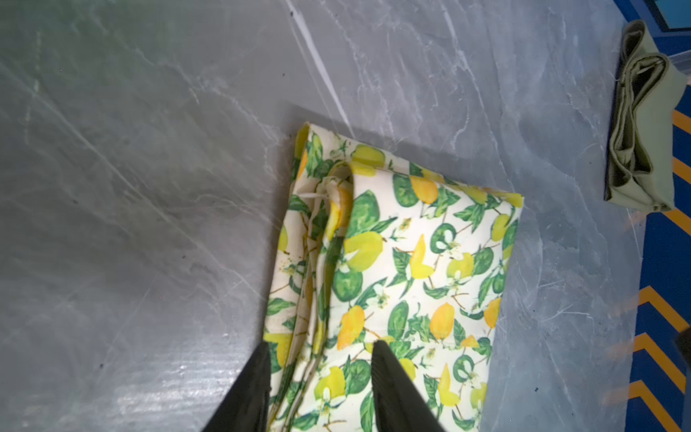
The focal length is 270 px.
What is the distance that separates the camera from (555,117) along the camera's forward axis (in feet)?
1.042

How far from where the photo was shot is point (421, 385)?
18.6cm

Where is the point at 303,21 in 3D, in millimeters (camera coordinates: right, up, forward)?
(-25, 105, 147)

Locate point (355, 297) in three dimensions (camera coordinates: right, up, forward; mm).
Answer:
(5, -39, 141)

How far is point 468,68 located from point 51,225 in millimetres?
284

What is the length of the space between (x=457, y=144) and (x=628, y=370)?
575mm

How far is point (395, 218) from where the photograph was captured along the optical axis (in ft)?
0.459

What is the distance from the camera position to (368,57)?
173mm

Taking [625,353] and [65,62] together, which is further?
[625,353]

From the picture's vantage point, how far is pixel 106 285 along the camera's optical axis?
107 mm

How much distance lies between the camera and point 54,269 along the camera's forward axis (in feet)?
0.321

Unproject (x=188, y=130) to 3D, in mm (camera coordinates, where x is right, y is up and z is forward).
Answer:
(-75, 38, 120)

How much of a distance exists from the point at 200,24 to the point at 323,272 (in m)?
0.127

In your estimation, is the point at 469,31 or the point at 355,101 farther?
the point at 469,31

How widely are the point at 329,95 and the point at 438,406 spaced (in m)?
0.208

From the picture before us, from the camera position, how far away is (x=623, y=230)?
458 mm

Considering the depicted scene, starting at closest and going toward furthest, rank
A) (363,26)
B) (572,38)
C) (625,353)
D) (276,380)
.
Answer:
(276,380)
(363,26)
(572,38)
(625,353)

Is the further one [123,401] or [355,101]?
[355,101]

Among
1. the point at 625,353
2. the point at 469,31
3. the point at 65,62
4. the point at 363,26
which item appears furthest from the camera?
the point at 625,353

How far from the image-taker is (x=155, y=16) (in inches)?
4.30

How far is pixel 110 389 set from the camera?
4.35 inches

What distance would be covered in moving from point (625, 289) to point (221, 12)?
2.165 feet

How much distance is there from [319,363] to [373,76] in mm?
166
